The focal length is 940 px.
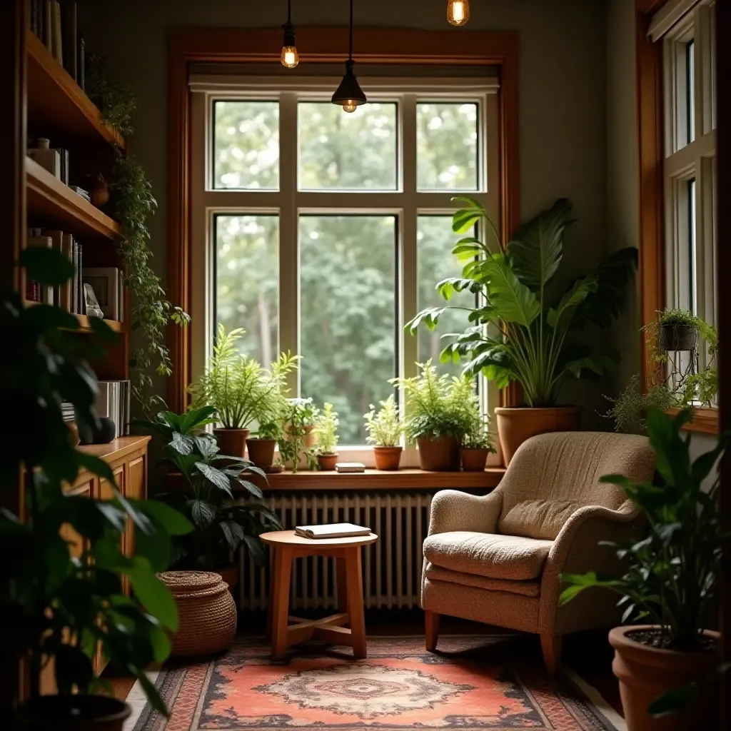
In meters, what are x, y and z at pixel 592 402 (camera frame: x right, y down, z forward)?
(1.23, 0.20, 5.11)

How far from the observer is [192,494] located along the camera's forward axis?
4.78 meters

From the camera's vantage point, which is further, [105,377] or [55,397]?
[105,377]

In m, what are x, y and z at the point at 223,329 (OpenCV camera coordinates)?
(-0.75, -0.19, 4.95)

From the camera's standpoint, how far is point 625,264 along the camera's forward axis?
4.75 m

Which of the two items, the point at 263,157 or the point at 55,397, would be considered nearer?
the point at 55,397

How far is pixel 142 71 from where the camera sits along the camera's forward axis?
5.01m

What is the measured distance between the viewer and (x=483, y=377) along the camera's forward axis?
5242mm

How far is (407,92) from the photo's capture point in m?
5.16

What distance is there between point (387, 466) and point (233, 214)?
1627 millimetres

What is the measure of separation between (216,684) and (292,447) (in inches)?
55.0

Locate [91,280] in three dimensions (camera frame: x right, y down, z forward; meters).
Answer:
(-1.33, -0.41, 4.53)

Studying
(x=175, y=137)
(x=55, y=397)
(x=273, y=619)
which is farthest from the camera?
(x=175, y=137)

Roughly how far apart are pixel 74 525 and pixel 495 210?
3.57 meters

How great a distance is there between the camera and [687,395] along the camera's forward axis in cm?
388

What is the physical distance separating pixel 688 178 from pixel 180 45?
2.71 metres

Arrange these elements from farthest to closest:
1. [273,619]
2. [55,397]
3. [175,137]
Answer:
[175,137], [273,619], [55,397]

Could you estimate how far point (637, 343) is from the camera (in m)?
4.70

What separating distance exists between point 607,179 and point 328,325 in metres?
1.73

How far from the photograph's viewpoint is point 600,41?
17.0 ft

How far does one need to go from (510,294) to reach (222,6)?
2209 mm

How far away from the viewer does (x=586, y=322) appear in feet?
16.8
